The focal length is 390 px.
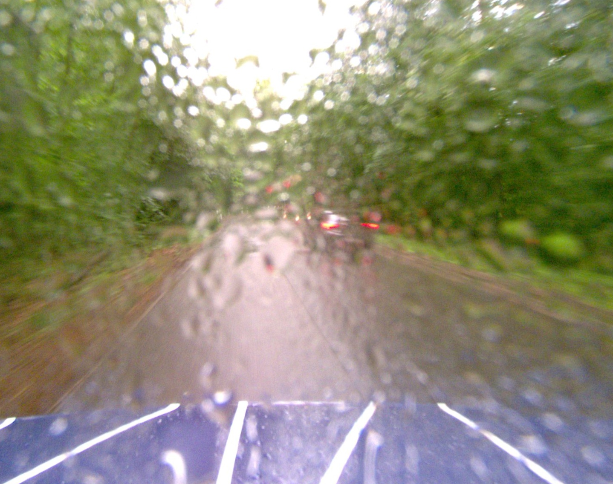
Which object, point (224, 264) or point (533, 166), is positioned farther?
point (533, 166)

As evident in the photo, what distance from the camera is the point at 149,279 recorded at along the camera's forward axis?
8274 millimetres

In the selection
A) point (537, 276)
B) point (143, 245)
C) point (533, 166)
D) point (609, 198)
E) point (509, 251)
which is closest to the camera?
point (609, 198)

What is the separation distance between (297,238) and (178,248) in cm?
654

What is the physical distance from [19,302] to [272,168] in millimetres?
37743

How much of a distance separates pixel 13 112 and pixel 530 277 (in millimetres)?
10227

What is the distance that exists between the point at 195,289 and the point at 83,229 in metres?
6.60

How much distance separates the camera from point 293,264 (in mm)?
11279

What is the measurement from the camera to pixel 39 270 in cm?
764

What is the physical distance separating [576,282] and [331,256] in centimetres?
520

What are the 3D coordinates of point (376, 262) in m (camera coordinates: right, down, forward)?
(1.81, 0.54, 11.59)

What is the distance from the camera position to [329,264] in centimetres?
1128

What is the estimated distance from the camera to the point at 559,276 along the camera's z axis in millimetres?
9938

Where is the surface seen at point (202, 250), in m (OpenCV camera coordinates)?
(-4.06, 0.32, 14.33)

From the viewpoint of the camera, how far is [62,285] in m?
7.90

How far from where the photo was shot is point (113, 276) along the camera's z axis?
994 centimetres

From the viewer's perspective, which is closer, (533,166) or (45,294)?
(45,294)

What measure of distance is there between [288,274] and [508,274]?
5379 mm

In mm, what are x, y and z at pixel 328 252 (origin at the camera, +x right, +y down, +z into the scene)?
(488, 279, 11305)

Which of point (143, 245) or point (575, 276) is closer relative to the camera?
point (575, 276)

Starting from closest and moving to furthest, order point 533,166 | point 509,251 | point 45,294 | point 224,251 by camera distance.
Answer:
point 45,294, point 533,166, point 509,251, point 224,251

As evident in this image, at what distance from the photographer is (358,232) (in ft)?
37.0

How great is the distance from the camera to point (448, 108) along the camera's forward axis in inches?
509
